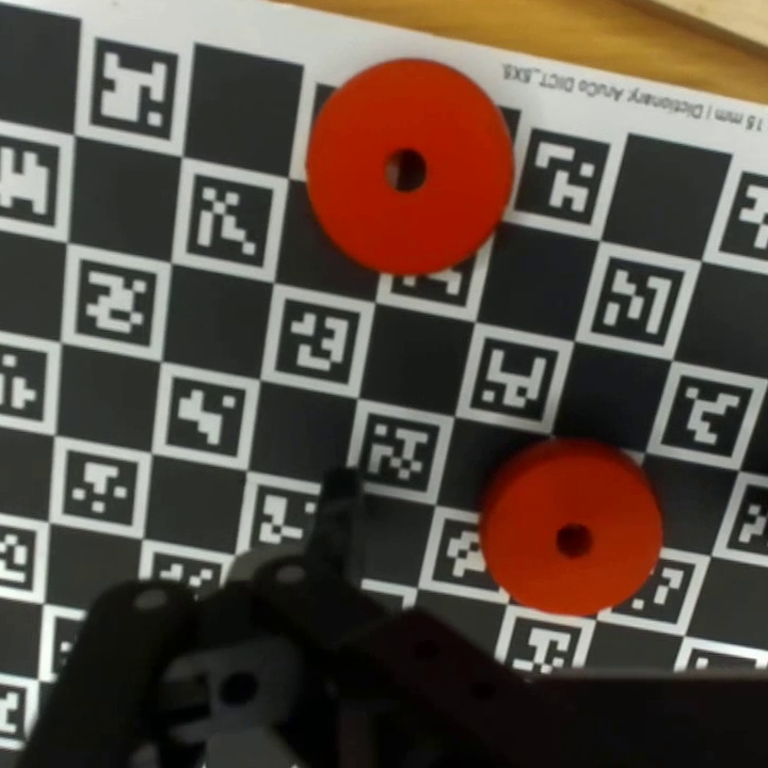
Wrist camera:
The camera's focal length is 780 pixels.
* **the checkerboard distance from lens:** 160 mm
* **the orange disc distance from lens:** 150 mm
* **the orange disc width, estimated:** 35 mm
